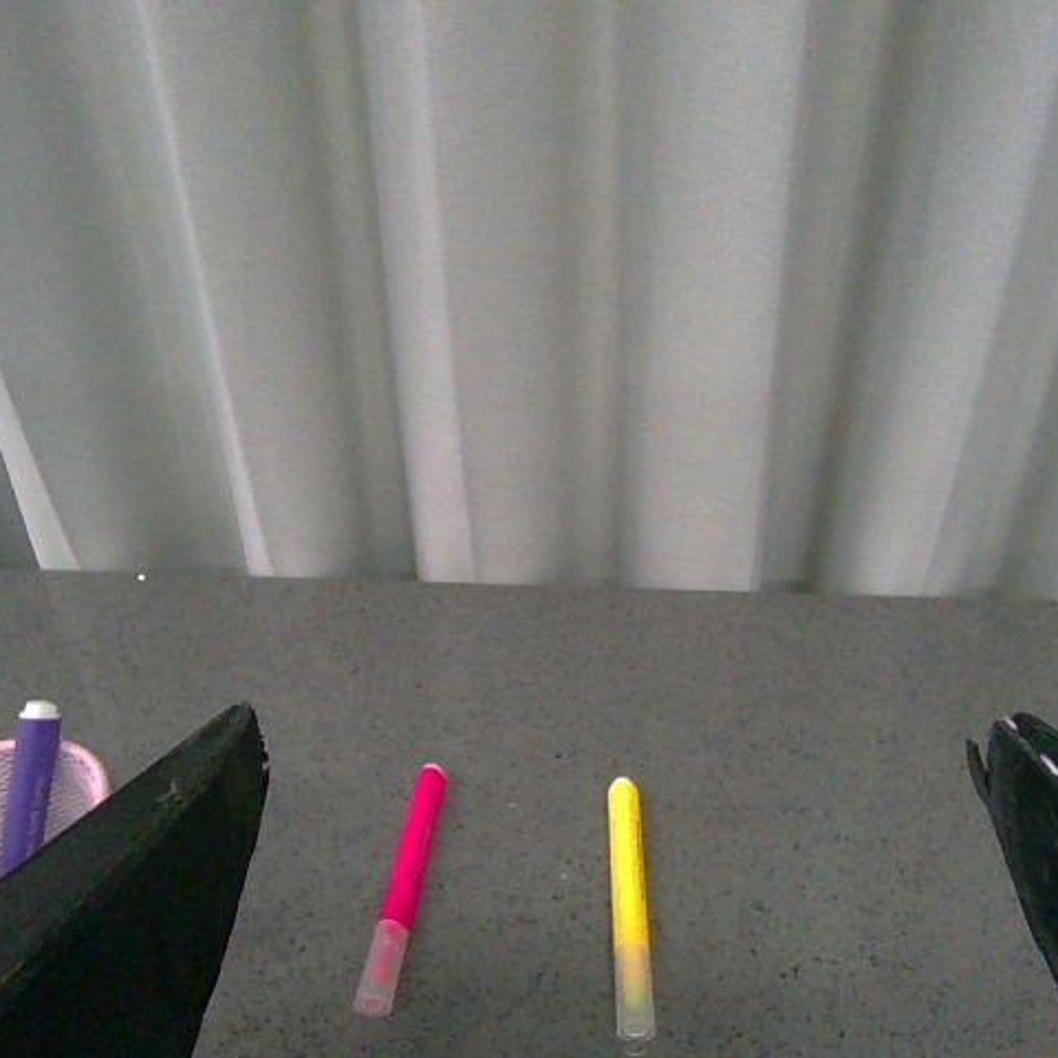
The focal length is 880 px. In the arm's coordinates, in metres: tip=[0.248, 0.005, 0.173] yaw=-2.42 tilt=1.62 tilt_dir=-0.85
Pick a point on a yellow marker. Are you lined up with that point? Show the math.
Yellow marker: pixel (627, 893)
Spot straight below the gripper: below the image
Error right in the image ≈ 0.024 m
Error up in the image ≈ 0.205 m
Image right, in the arm's axes = (cos(yaw), sin(yaw)) = (cos(-2.42), sin(-2.42)) = (-0.751, -0.661)
Image up, in the arm's axes = (-sin(yaw), cos(yaw)) = (0.661, -0.751)
Move = error right × image right + error up × image up = 0.024 × (-0.751, -0.661) + 0.205 × (0.661, -0.751) = (0.117, -0.170) m
Goal = tip + move = (0.248, 0.005) + (0.117, -0.170) = (0.365, -0.165) m
Distance to move = √(0.117² + (-0.170)²) = 0.206 m
Lined up (within 0.02 m)? 0.206 ≥ 0.02, so no
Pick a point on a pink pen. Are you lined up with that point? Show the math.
Pink pen: pixel (400, 876)
Spot straight below the gripper: below the image
Error right in the image ≈ -0.082 m
Error up in the image ≈ 0.216 m
Image right, in the arm's axes = (cos(yaw), sin(yaw)) = (cos(-2.42), sin(-2.42)) = (-0.751, -0.661)
Image up, in the arm's axes = (-sin(yaw), cos(yaw)) = (0.661, -0.751)
Move = error right × image right + error up × image up = -0.082 × (-0.751, -0.661) + 0.216 × (0.661, -0.751) = (0.204, -0.108) m
Goal = tip + move = (0.248, 0.005) + (0.204, -0.108) = (0.452, -0.103) m
Distance to move = √(0.204² + (-0.108)²) = 0.231 m
Lined up (within 0.02 m)? 0.231 ≥ 0.02, so no
